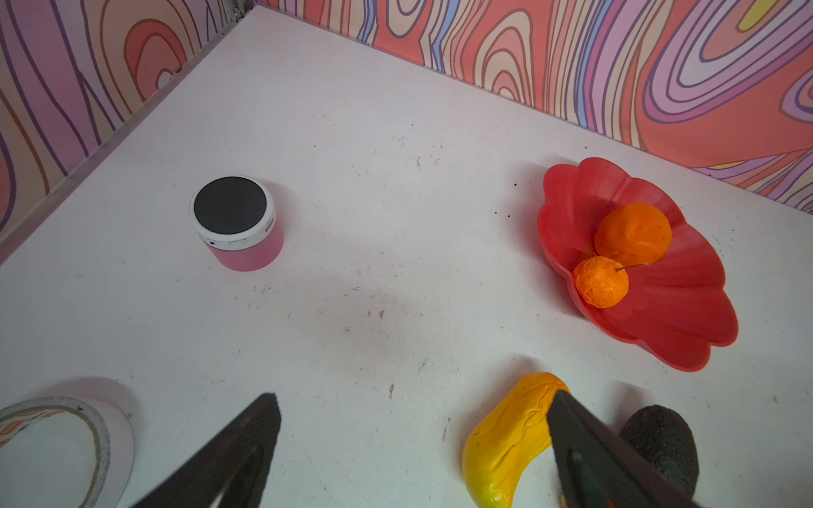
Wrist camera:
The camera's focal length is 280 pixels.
Turning the image 90 degrees counterclockwise, in which half would the red scalloped fruit bowl at pixel (676, 316) land, bottom or top?
A: top
B: bottom
A

Where would you grab the red scalloped fruit bowl at pixel (676, 316), its right or left side, to pull it out toward the nearest side edge of the image?
A: right
B: left
A

If the items were numbered upward starting from the bottom of the picture, which of the dark oval fruit at pixel (656, 431) or the smaller orange at pixel (602, 282) gets the larger number?
A: the smaller orange
B: the dark oval fruit
A

Once the photo is flipped top to bottom, which side of the frame holds the smaller orange at pixel (602, 282), left or right?
A: right
B: left
A

